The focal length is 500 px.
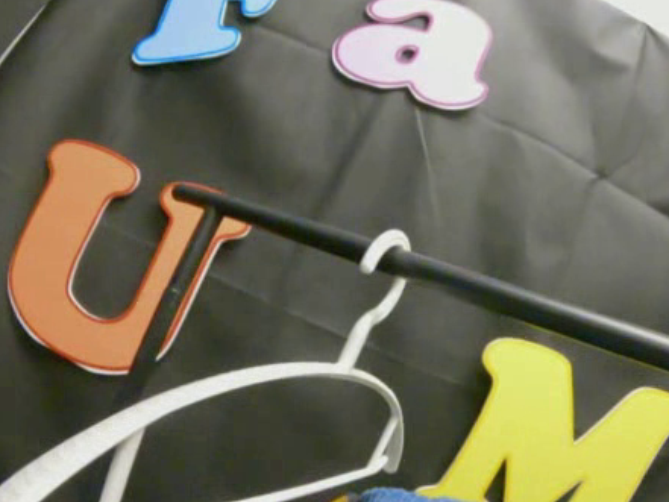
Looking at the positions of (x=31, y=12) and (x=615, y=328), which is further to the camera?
(x=31, y=12)

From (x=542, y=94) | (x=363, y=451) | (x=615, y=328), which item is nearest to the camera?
(x=615, y=328)

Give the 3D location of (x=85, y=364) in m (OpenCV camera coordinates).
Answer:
(-0.302, 0.147, 0.514)

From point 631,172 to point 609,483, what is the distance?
1.574ft

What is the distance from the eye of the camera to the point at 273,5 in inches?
24.40

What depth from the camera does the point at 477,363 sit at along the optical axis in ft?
1.703

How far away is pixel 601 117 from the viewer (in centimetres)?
59.0

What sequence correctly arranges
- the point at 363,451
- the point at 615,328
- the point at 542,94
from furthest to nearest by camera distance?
1. the point at 542,94
2. the point at 363,451
3. the point at 615,328

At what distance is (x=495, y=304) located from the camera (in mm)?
214

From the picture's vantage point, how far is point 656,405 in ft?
1.623

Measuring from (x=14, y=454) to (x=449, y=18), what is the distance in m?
0.918

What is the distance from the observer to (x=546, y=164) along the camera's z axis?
0.575 metres

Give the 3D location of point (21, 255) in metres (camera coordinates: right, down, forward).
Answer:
(-0.407, -0.002, 0.537)

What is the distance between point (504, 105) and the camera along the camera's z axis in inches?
23.31

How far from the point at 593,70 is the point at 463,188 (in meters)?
0.319

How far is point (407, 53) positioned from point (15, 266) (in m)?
0.608

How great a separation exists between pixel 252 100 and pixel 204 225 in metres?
0.319

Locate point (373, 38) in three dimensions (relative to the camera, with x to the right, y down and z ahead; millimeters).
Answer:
(48, -333, 610)

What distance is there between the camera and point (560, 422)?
1.625 ft

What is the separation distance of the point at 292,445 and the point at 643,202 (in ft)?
1.903

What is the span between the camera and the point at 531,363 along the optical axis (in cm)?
50.7

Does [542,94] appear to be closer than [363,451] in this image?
No

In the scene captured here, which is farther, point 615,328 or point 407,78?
point 407,78
